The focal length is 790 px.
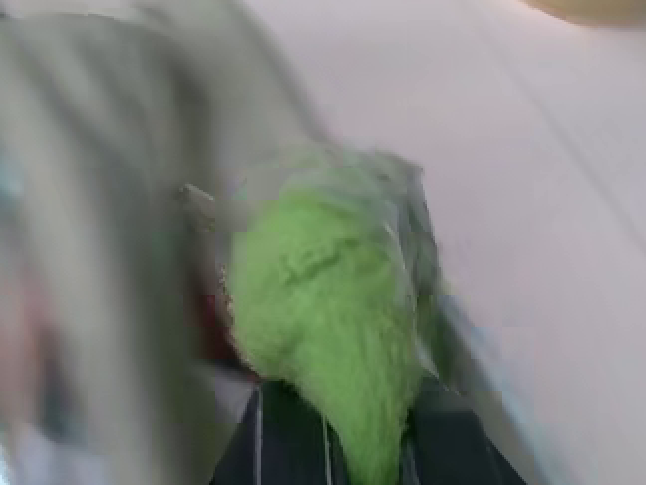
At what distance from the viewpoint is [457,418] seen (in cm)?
7.5

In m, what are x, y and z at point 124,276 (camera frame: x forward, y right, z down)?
(0.114, -0.029, 0.005)

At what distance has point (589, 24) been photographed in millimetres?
496

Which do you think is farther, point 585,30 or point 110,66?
point 585,30

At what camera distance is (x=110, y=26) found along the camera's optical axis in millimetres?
160

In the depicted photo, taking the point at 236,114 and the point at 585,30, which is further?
the point at 585,30

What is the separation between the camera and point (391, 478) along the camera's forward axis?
7.2 centimetres

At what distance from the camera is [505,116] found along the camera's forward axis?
1.395 feet

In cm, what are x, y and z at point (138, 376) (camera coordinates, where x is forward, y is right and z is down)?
(10.5, -2.5, 1.8)

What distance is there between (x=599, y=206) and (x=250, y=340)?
1.136ft

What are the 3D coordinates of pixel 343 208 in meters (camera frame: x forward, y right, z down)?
(0.079, 0.002, -0.003)

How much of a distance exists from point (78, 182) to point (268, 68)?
0.068m

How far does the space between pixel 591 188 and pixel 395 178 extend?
341 millimetres

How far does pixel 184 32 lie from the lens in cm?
18.0

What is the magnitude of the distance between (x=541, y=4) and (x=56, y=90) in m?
0.406

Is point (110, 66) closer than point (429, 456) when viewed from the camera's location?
No

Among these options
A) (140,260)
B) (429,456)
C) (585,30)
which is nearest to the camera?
(429,456)

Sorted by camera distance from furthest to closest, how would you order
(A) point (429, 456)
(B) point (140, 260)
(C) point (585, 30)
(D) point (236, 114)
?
(C) point (585, 30) → (D) point (236, 114) → (B) point (140, 260) → (A) point (429, 456)

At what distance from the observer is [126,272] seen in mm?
115

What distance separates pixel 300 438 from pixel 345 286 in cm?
1.5

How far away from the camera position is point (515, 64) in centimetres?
45.5

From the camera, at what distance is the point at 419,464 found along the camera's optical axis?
6.9 centimetres
